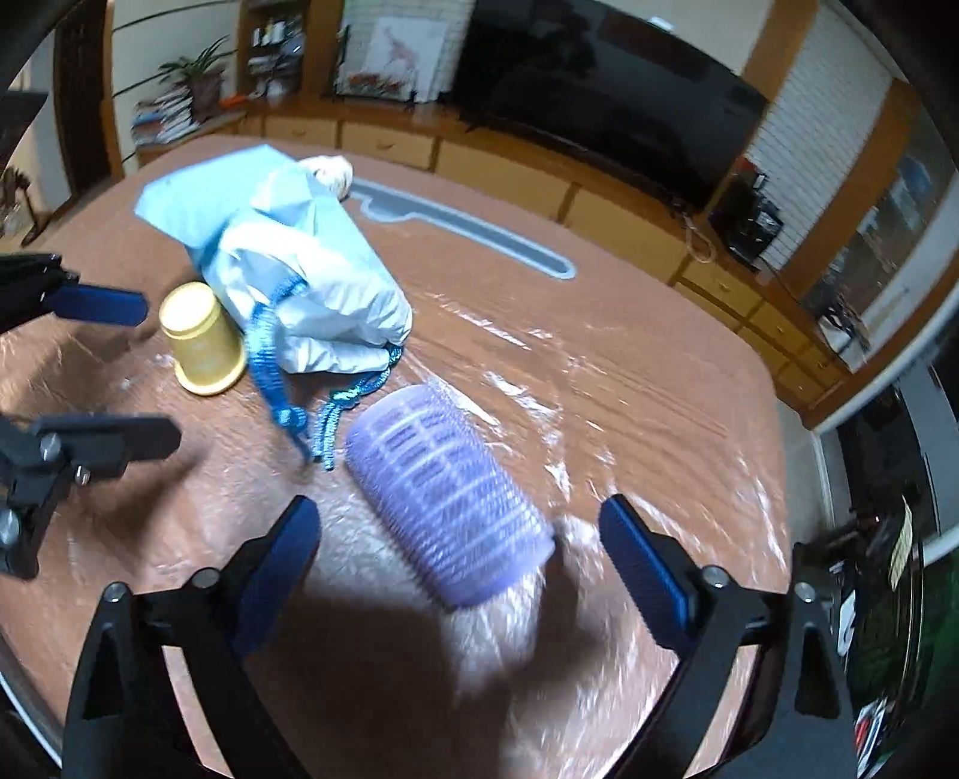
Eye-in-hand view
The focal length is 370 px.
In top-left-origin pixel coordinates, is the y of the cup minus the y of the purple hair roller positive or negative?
Negative
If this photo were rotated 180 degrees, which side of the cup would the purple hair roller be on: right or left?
Left
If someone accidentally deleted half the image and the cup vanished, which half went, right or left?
Left
